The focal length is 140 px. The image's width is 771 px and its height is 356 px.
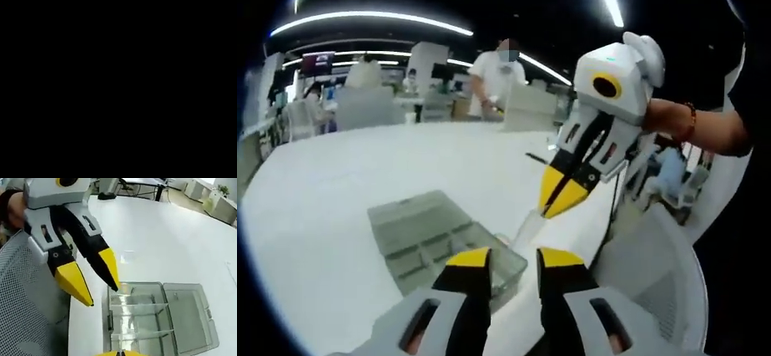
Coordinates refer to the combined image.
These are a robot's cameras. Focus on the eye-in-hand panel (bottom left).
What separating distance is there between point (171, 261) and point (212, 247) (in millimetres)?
308

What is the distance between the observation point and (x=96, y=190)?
282.9 centimetres

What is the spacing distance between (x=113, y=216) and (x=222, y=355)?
0.606m

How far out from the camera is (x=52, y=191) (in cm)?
12.2

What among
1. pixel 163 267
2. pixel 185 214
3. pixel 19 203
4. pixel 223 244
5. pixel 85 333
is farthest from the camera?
pixel 185 214

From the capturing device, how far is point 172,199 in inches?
127.99

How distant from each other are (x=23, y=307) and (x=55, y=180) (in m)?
0.203

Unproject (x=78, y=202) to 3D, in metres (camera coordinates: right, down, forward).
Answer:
(-0.054, -0.090, 0.169)

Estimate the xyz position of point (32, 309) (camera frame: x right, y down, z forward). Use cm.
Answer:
(-15.9, 7.1, 21.0)

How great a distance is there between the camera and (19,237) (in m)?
0.202

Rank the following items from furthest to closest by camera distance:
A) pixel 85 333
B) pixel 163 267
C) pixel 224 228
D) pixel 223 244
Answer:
pixel 224 228
pixel 223 244
pixel 163 267
pixel 85 333

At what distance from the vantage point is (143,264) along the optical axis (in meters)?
0.384

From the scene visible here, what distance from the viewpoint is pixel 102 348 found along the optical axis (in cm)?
22.7

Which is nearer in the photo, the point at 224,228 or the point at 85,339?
the point at 85,339

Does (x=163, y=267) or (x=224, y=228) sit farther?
(x=224, y=228)

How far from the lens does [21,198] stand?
140 millimetres

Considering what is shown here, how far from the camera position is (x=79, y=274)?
0.411 ft

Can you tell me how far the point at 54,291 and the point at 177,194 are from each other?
15.505 ft

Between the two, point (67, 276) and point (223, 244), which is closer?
point (67, 276)

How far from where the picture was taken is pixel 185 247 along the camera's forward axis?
1.573 ft

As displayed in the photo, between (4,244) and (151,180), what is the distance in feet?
2.947

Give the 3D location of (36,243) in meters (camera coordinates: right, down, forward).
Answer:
(-0.078, -0.026, 0.115)

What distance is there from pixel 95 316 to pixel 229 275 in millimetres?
529
